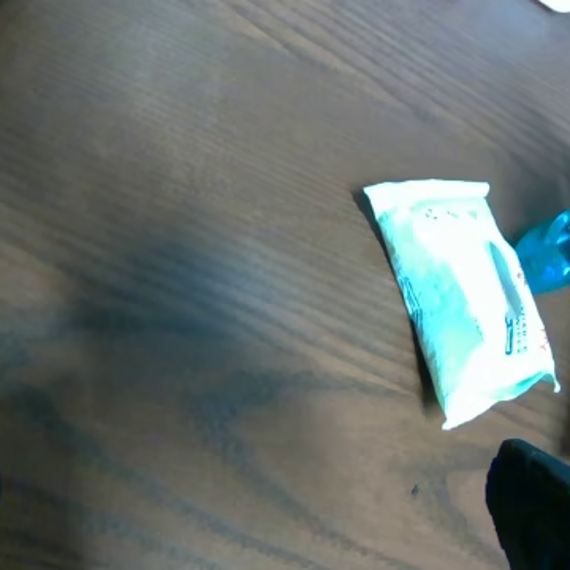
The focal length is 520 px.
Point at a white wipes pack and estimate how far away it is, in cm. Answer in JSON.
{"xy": [469, 303], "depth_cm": 23.3}
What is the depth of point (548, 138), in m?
0.365
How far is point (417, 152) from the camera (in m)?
0.305
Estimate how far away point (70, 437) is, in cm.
18.3
